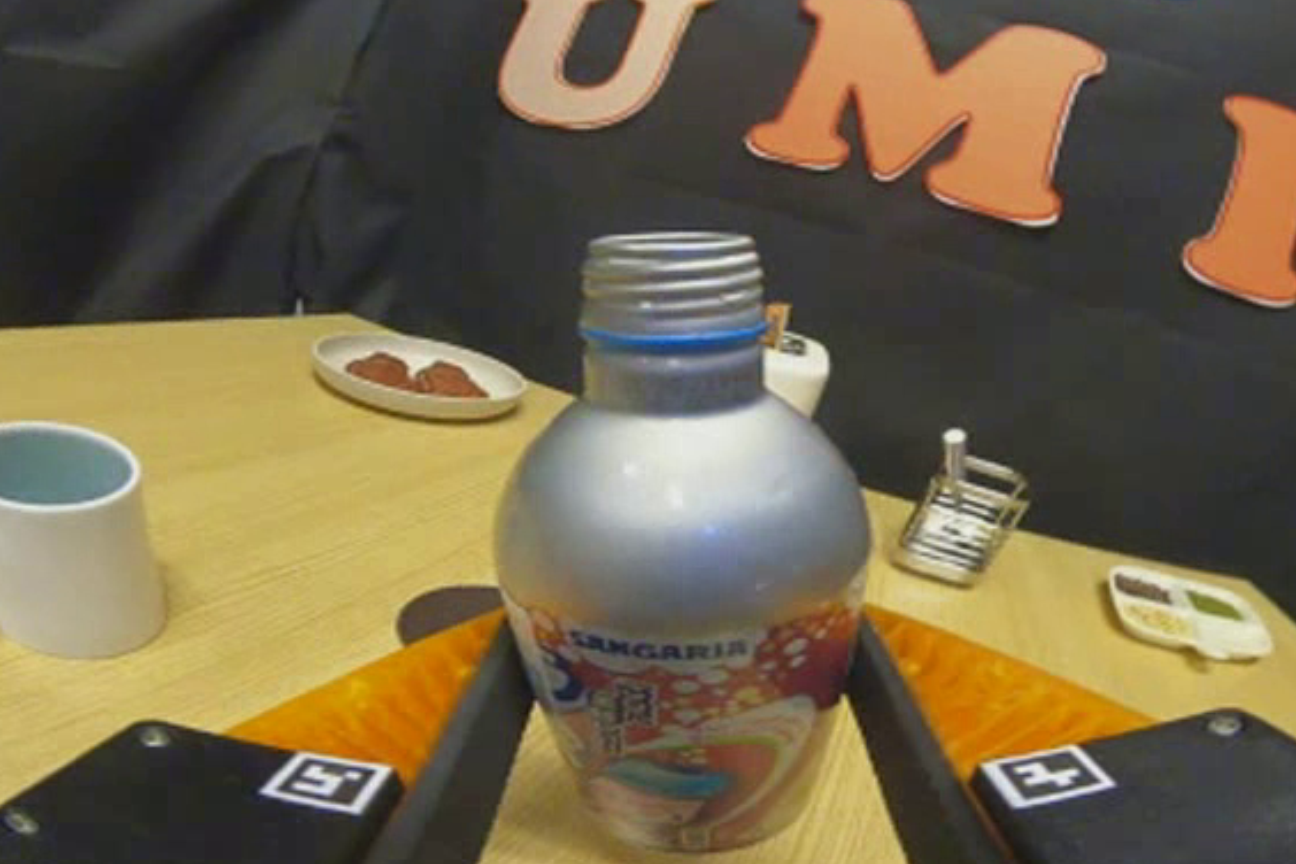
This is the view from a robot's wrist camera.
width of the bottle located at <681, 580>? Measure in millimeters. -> Approx. 60 mm.
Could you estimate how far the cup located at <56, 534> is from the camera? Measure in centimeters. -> Approx. 19.5 cm.
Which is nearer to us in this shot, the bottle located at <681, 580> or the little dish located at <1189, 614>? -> The bottle.
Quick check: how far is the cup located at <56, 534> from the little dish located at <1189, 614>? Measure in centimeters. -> Approx. 78.1 cm.
